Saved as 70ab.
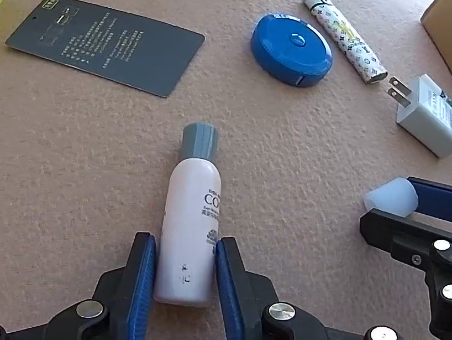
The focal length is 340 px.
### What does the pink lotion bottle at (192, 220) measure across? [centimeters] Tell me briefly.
Best guess: 2.0cm.

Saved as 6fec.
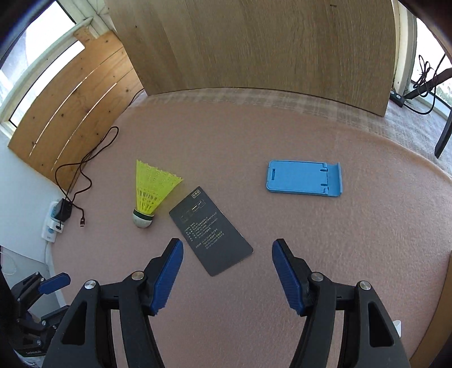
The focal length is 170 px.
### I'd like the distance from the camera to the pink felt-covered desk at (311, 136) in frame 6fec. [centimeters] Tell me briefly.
18.4cm or so.

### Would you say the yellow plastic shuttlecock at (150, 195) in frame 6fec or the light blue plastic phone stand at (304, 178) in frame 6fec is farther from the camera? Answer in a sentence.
The yellow plastic shuttlecock is more distant.

